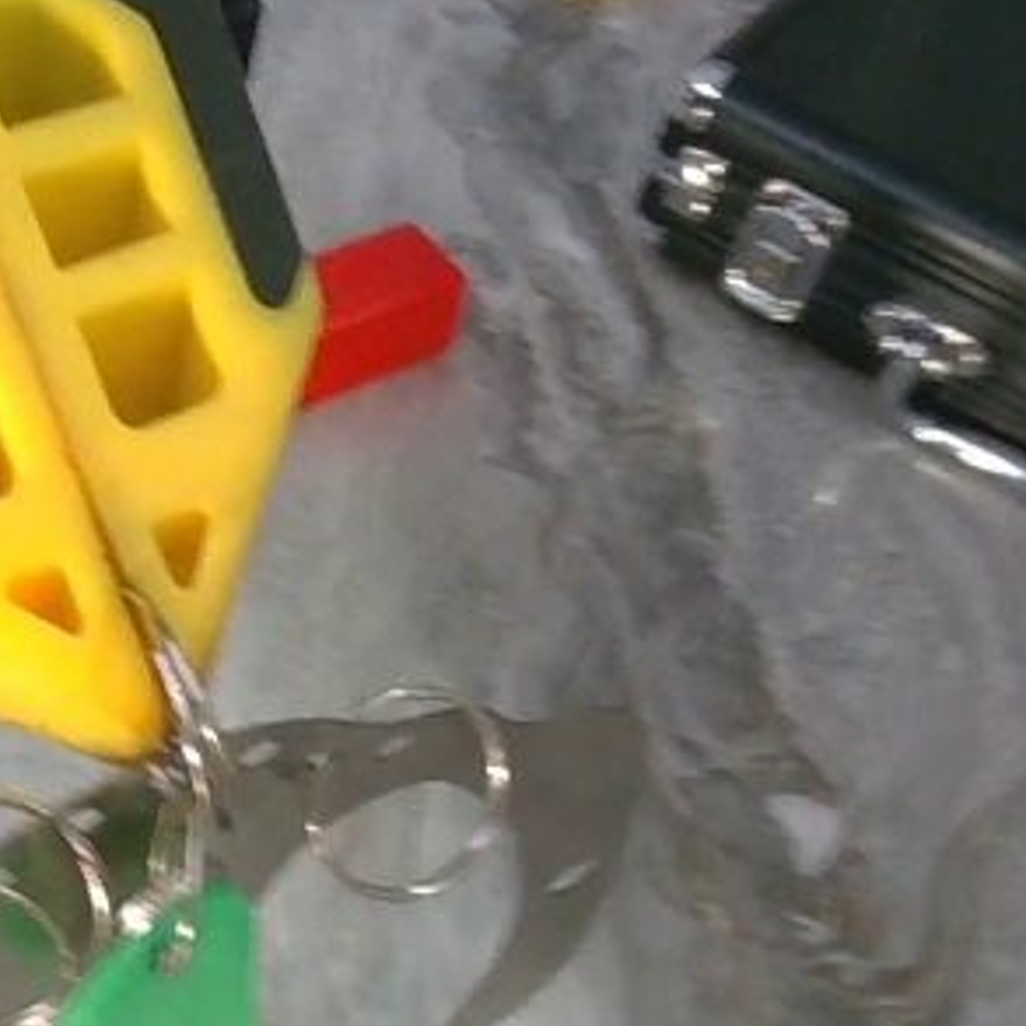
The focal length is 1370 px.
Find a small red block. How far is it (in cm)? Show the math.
Location: (397, 288)
Edges: (347, 241), (395, 369)
Apparent size = sqrt((395 - 347)**2 + (369 - 241)**2) = 137 px
Actual size ~ 3.9 cm
Distance = focal length * actual size / apparent size = 1370 * 3.9 / 137 = 39.0 cm
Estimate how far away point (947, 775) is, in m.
0.351
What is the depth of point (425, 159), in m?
0.471
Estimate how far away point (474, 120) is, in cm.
48.6
